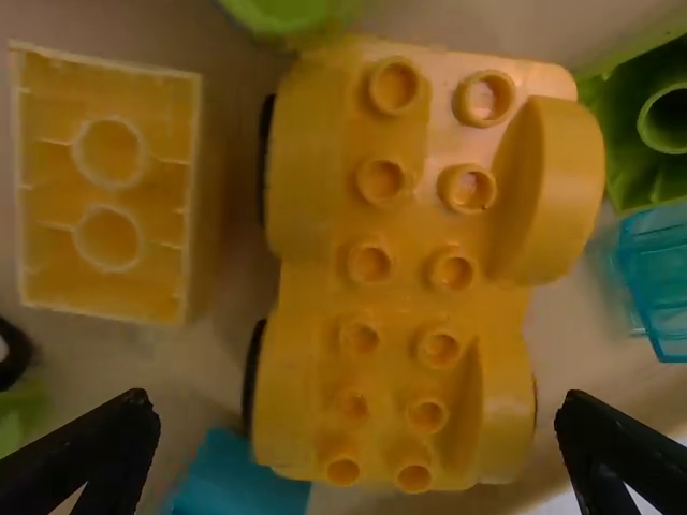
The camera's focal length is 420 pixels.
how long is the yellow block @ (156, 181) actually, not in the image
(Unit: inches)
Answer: 2 in
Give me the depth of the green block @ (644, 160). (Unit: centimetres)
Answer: 9 cm
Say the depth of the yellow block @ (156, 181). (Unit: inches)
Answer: 3 in
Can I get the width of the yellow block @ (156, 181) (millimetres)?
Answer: 33 mm
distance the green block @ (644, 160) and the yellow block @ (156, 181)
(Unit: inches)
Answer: 4 in
